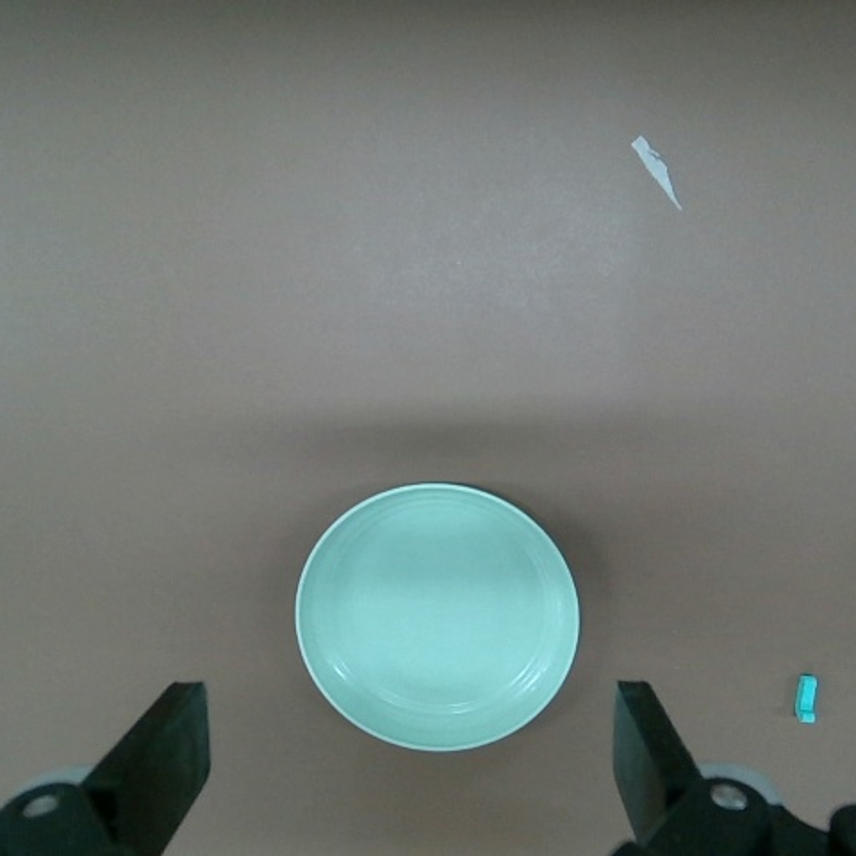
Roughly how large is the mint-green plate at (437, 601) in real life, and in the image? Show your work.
Real size ≈ 19.7 cm
Edges: (296, 617), (578, 617)
Apparent size = 578 - 296 = 282 px
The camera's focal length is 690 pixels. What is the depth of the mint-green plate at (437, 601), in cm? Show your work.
Distance from the camera = focal length * real size / apparent size = 690 * 19.7 / 282 = 48.2 cm
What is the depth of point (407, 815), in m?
0.535
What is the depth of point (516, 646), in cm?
49.9
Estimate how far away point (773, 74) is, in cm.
43.7
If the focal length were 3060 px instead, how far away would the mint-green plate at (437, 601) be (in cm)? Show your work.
Distance from the camera = focal length * real size / apparent size = 3060 * 19.7 / 282 = 213.8 cm
